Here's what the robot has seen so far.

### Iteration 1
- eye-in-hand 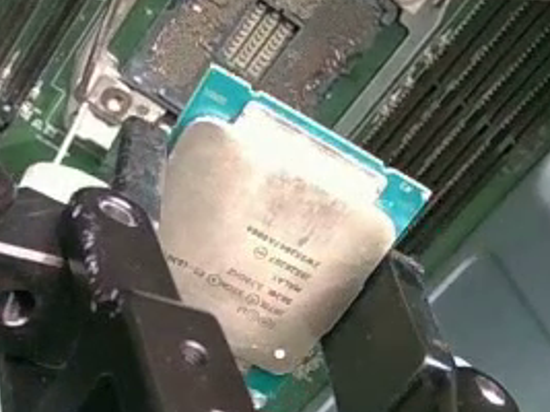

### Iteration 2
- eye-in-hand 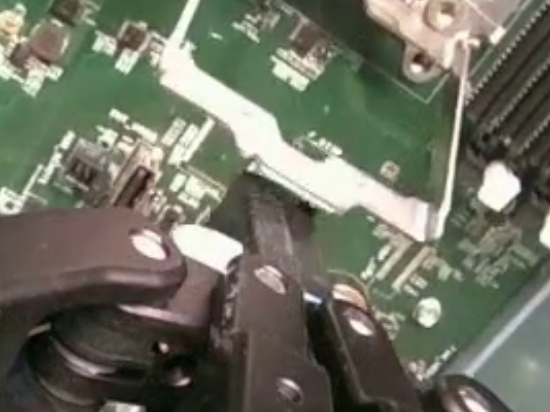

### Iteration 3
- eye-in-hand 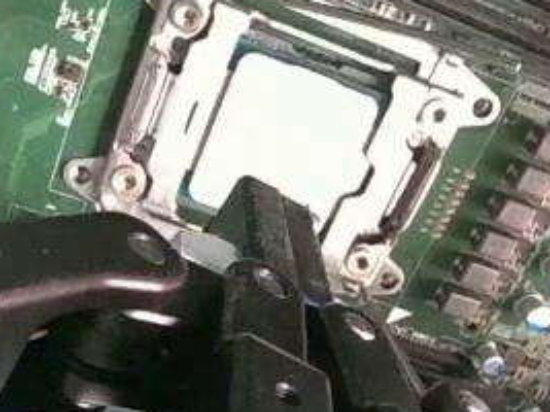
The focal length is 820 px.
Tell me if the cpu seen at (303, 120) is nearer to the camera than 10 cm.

no

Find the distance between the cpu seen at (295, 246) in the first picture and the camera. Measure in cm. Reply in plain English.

The camera is separated from the cpu seen at (295, 246) in the first picture by 14.4 cm.

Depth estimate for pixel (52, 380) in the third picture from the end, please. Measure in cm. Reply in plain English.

Looking through the camera, pixel (52, 380) in the third picture from the end is about 10.5 cm away.

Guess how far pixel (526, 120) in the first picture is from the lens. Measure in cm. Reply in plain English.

The estimated depth of pixel (526, 120) in the first picture from the camera is 24.8 cm.

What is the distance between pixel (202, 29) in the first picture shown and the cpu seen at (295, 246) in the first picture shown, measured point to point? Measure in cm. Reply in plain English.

The cpu seen at (295, 246) in the first picture shown lies at a distance from pixel (202, 29) in the first picture shown of about 9.9 cm.

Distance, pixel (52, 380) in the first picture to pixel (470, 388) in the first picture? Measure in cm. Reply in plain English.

Between pixel (52, 380) in the first picture and pixel (470, 388) in the first picture, the distance is 6.1 cm.

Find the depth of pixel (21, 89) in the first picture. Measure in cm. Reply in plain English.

The distance between the lens and pixel (21, 89) in the first picture is 22.9 cm.

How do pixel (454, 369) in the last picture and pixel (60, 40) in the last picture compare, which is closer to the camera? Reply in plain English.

Of the two, pixel (454, 369) in the last picture and pixel (60, 40) in the last picture, the one nearest the camera is pixel (60, 40) in the last picture.

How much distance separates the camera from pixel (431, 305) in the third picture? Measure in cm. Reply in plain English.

The depth of pixel (431, 305) in the third picture is 25.4 cm.

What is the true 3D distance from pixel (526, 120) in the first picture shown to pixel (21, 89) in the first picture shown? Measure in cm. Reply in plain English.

Taking depth into account, pixel (526, 120) in the first picture shown and pixel (21, 89) in the first picture shown are 14.7 cm apart.

